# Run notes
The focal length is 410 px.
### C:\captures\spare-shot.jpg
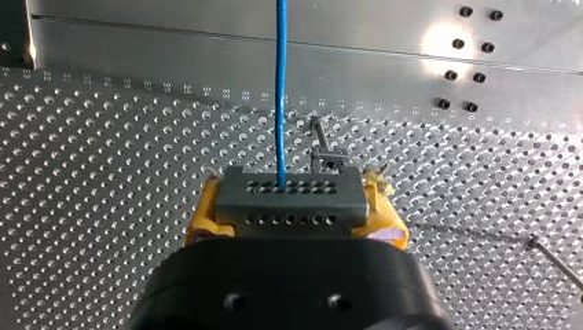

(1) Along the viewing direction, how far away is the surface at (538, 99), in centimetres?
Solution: 43.4
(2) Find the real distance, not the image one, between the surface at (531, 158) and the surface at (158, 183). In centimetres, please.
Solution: 41.7
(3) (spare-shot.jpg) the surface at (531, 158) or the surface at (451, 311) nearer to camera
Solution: surface at (531, 158)
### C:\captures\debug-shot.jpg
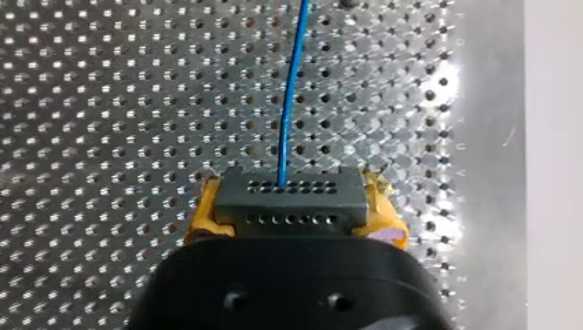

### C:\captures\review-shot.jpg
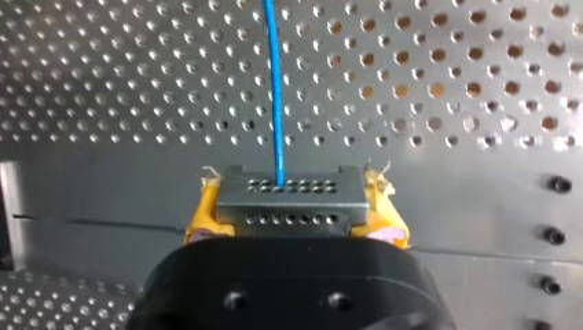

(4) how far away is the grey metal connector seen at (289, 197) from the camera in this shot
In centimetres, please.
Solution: 11.7
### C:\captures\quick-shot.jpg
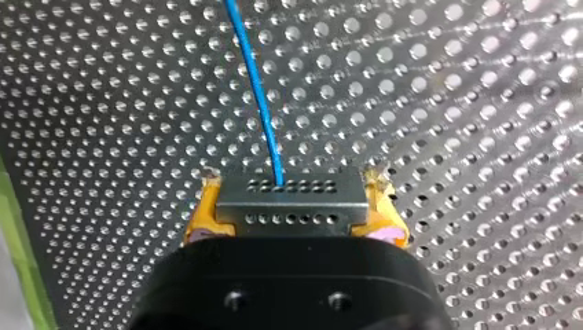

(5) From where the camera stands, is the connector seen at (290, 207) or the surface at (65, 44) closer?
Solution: connector seen at (290, 207)
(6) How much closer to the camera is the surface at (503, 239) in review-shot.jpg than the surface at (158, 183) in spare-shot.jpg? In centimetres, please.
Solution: 21.8
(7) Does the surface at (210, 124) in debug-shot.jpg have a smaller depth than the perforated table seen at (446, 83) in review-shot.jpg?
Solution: Nope
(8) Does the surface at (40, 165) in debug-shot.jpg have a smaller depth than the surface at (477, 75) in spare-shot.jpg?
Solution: Yep
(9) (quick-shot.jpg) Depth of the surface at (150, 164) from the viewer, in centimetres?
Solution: 36.1
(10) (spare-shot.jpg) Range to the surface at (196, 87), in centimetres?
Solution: 42.4
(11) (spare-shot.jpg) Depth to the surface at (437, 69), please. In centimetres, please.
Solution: 42.1
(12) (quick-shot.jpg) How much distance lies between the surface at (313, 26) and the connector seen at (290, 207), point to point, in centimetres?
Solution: 18.8
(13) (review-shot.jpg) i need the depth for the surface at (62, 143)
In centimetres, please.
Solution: 33.2
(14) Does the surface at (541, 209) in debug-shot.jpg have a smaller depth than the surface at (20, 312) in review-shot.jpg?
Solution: Yep
